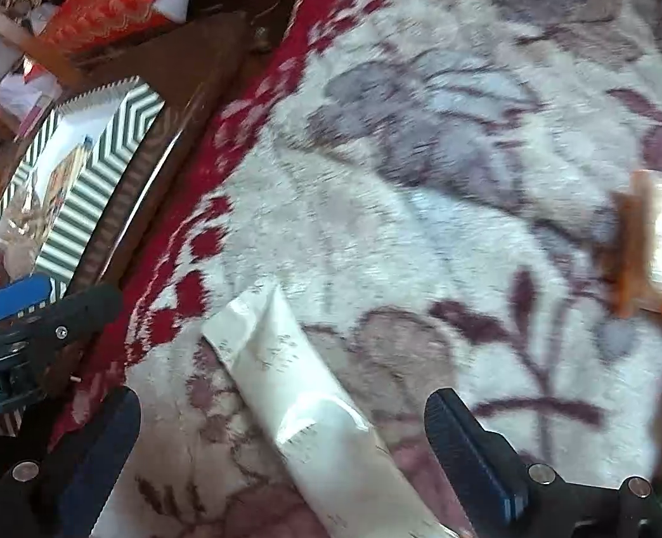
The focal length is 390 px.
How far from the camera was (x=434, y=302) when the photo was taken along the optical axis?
0.17m

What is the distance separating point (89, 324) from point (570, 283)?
0.684 ft

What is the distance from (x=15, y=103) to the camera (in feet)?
4.72

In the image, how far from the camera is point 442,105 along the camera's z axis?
0.667 ft

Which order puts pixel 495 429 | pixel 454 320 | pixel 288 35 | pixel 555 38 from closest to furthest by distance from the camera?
pixel 495 429 → pixel 454 320 → pixel 555 38 → pixel 288 35

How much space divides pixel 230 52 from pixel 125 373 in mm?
280

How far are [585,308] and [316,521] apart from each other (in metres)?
0.15

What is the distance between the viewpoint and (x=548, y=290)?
152 mm

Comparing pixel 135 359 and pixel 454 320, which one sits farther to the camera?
pixel 135 359

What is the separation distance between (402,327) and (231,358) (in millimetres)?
86

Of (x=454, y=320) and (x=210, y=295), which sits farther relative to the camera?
(x=210, y=295)

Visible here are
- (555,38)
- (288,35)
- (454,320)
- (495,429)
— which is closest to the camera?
(495,429)

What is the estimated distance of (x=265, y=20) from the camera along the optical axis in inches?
23.14

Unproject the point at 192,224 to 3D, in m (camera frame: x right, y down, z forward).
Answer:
(-0.092, -0.030, 0.248)

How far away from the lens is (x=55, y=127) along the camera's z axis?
38.1cm

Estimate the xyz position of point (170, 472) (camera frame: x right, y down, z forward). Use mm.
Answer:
(-86, 113, 181)

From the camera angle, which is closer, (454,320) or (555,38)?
(454,320)

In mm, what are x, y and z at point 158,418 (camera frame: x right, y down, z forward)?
(-99, 87, 198)

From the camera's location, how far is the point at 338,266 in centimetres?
19.1

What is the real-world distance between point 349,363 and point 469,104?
154mm

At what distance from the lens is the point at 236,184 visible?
24.2cm

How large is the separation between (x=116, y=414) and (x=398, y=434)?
0.11 m

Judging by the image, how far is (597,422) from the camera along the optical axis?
125mm
